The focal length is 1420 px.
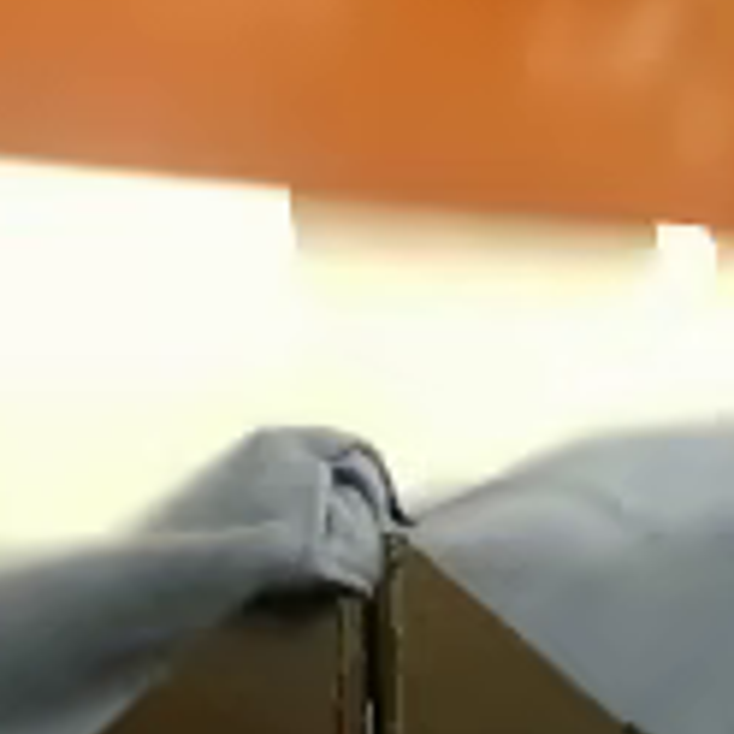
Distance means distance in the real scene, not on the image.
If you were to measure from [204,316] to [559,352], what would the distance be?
26.6 cm

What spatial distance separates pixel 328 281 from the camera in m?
0.786

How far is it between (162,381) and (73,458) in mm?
67

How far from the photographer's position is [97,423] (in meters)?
0.646

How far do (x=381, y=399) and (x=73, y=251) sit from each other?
18.6 centimetres

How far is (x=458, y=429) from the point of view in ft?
2.605

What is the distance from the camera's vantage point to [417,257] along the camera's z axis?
2.745ft

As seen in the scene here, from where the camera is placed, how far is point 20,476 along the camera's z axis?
611 mm

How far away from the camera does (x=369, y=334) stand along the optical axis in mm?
791

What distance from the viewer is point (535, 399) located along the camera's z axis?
33.32 inches

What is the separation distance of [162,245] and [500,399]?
226 millimetres

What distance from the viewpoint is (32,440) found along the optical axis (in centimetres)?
62.2

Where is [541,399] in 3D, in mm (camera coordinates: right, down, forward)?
(104, 20, 850)

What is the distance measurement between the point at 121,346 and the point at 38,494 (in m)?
0.092

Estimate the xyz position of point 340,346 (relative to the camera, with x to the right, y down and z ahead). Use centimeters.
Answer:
(-1.4, -1.1, 77.2)

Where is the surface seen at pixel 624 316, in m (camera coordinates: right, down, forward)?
(0.172, -0.034, 0.946)

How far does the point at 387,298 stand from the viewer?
81.3 cm
